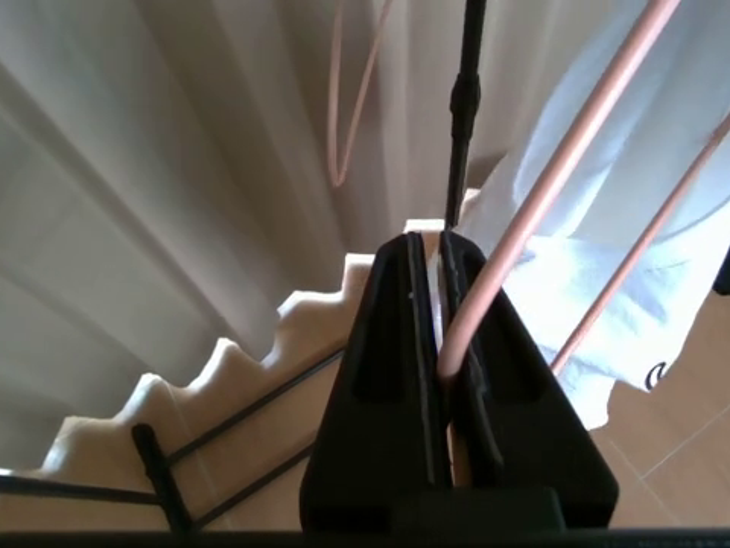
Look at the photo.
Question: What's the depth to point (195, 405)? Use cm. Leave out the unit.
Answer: 124.8

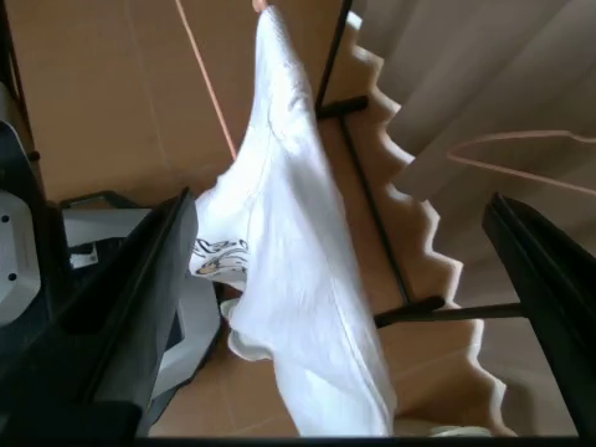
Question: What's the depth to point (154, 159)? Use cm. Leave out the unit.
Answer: 132.3

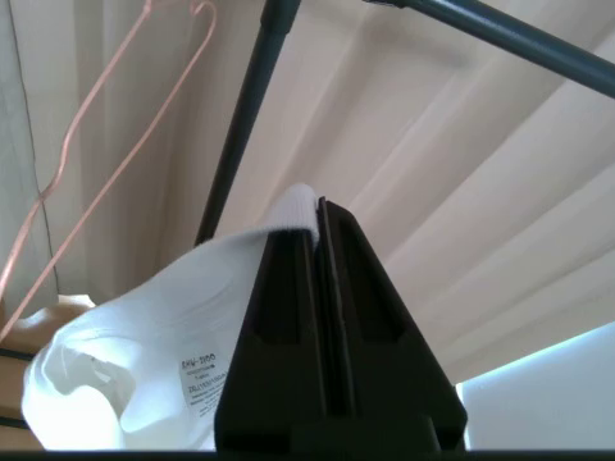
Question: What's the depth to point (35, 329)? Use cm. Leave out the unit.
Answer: 107.2

